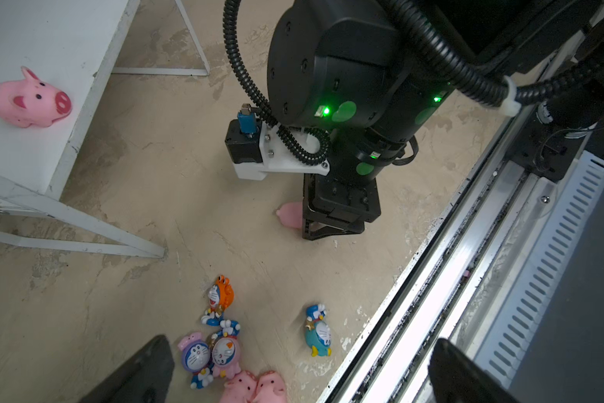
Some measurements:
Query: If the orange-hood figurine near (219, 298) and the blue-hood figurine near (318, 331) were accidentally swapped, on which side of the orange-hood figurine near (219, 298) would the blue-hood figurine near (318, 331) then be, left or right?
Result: left
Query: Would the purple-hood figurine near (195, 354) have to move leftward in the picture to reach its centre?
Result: no
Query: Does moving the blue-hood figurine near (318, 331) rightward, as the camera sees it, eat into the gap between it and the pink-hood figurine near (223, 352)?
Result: no
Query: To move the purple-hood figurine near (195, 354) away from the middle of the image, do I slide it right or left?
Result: left
